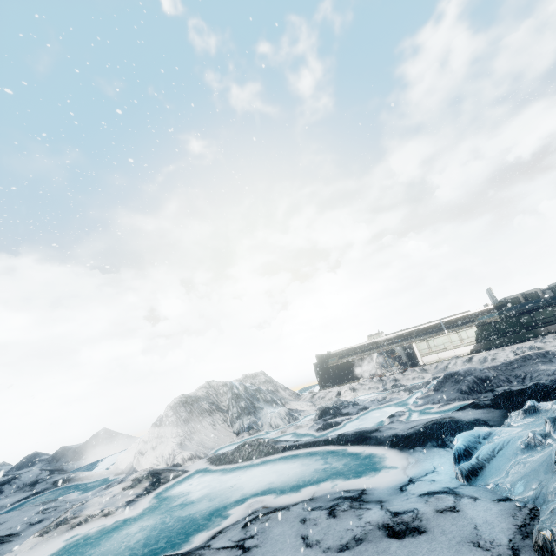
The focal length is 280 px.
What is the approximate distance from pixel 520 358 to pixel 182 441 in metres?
26.4

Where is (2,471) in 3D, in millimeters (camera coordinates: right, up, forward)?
(-59159, -41458, 59625)

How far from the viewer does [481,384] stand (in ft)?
58.4

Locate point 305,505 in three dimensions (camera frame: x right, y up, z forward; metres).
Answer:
(0.93, -7.69, 9.41)

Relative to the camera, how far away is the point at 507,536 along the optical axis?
5.64m

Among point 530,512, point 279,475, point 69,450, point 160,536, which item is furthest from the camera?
point 69,450

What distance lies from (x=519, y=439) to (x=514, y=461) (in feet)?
3.51

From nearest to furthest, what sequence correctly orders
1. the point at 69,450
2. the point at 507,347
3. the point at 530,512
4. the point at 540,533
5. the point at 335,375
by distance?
the point at 540,533
the point at 530,512
the point at 507,347
the point at 335,375
the point at 69,450

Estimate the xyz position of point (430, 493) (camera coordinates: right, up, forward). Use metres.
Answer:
(4.33, -6.13, 7.89)

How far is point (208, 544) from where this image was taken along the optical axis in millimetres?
8836

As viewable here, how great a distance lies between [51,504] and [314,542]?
76.2ft

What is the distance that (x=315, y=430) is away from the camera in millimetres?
20516

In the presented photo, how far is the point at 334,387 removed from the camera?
38.3 metres

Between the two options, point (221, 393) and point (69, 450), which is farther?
point (69, 450)

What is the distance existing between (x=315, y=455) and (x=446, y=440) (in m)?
7.20

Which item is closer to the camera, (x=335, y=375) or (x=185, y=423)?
(x=185, y=423)

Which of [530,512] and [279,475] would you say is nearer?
[530,512]

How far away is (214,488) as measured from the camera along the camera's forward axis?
15125mm

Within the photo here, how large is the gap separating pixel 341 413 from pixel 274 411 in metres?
7.50

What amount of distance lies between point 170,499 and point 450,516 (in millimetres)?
14560

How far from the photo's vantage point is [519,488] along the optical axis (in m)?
6.82

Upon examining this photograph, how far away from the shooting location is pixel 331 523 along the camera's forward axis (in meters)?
7.73

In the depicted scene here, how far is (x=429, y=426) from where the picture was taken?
41.8ft
